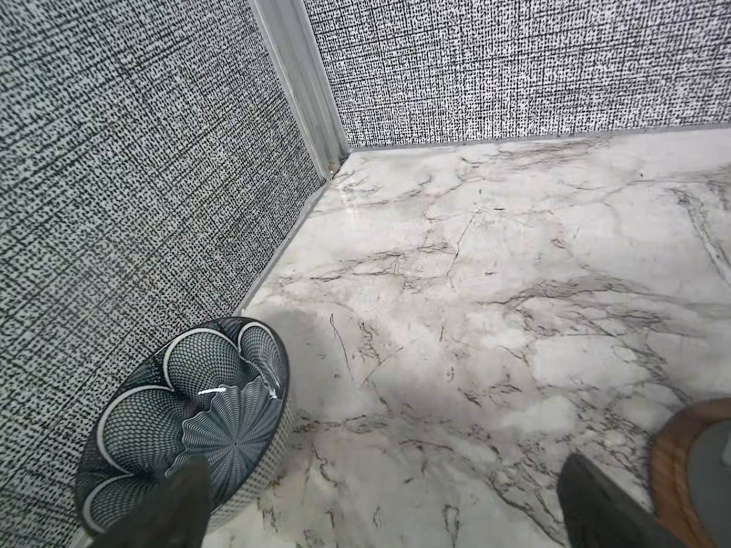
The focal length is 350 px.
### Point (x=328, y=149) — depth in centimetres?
around 50.1 cm

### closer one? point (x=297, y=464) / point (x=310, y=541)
point (x=310, y=541)

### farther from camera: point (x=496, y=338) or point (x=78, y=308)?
point (x=78, y=308)

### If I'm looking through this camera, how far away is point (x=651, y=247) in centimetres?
around 23.9 cm

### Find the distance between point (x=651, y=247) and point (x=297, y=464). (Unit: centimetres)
around 27.4 cm

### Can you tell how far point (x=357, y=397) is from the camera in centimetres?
around 23.1 cm

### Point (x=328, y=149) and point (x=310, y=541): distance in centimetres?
around 43.2 cm

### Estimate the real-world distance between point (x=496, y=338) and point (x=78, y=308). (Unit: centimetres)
around 30.7 cm

